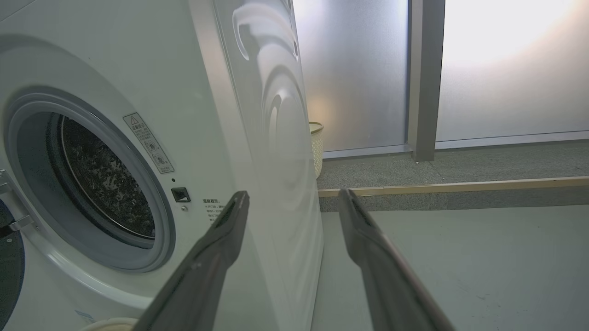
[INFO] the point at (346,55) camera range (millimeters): 1011
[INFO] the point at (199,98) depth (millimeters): 228
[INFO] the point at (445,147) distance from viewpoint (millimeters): 1097
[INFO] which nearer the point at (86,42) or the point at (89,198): point at (86,42)
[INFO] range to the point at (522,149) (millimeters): 1027
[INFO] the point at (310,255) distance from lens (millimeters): 602
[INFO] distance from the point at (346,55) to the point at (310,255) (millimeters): 859
